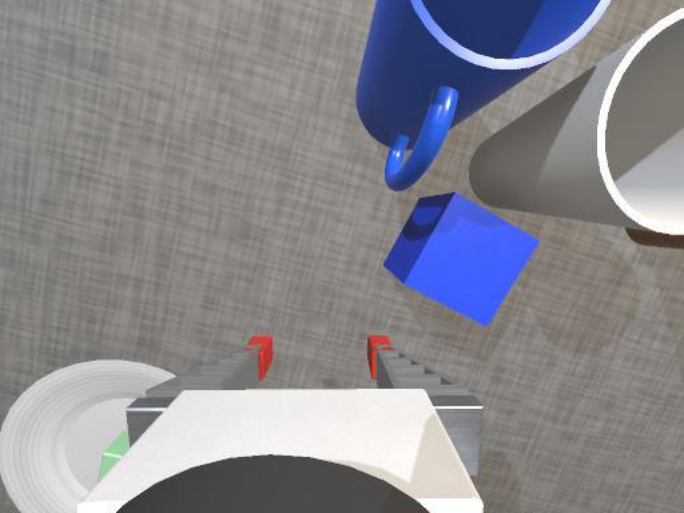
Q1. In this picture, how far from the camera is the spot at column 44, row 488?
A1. Roughly 21.5 cm.

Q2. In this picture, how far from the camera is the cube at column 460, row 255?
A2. Roughly 15.4 cm.

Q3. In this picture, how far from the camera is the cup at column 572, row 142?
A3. Roughly 10.7 cm.

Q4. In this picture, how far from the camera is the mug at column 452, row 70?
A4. Roughly 9.3 cm.

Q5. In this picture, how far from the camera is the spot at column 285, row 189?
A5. Roughly 19.9 cm.

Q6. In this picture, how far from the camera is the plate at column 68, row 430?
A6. Roughly 21.5 cm.

